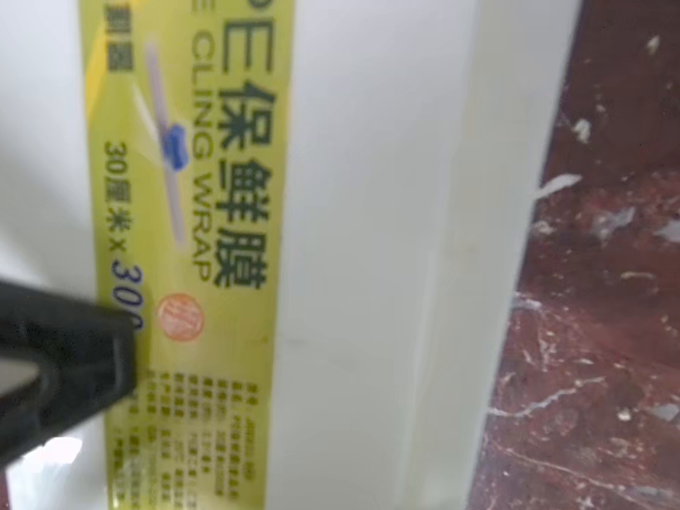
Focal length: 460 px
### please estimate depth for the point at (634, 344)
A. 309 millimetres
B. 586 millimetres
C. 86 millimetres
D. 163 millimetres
D.

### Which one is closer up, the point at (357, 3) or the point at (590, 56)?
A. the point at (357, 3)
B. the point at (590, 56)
A.

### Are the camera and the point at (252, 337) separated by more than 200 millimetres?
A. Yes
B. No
B.

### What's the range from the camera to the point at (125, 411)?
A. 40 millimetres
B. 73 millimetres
B.

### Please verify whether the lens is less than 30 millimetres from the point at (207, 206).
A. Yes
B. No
B.

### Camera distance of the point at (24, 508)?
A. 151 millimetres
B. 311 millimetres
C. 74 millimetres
C.

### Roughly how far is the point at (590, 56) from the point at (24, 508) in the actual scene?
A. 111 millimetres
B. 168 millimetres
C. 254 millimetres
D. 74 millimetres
B.

